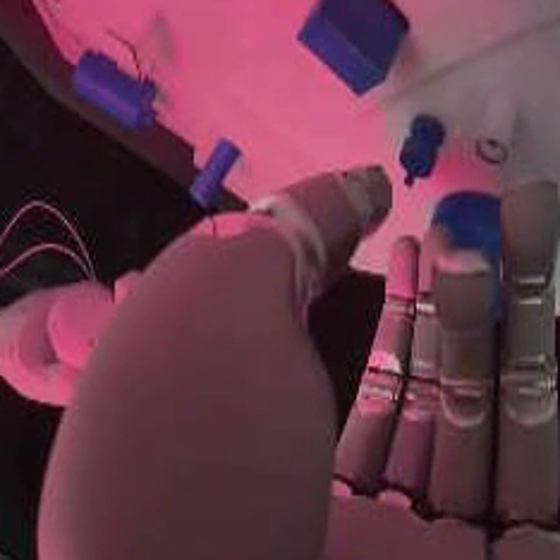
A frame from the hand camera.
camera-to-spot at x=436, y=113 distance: 9.3 cm
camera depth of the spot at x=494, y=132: 7.2 cm
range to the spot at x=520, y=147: 7.9 cm
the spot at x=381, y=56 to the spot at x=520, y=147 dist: 5.2 cm
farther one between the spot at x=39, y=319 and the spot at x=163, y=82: the spot at x=39, y=319
